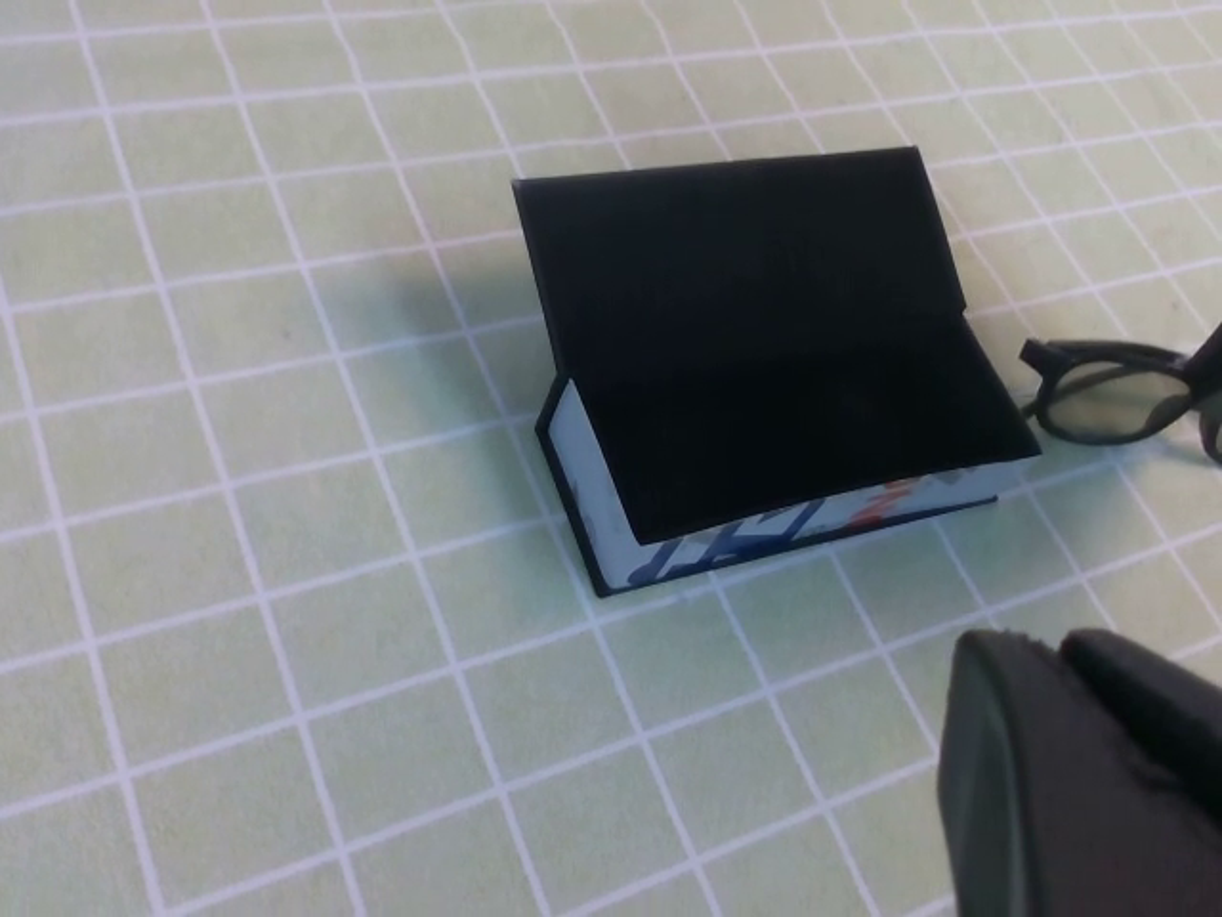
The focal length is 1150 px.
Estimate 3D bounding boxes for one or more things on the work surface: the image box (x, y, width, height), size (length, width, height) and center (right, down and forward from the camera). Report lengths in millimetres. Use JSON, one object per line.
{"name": "black box", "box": [514, 147, 525, 449], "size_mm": [154, 124, 60], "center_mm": [52, -34, 400]}

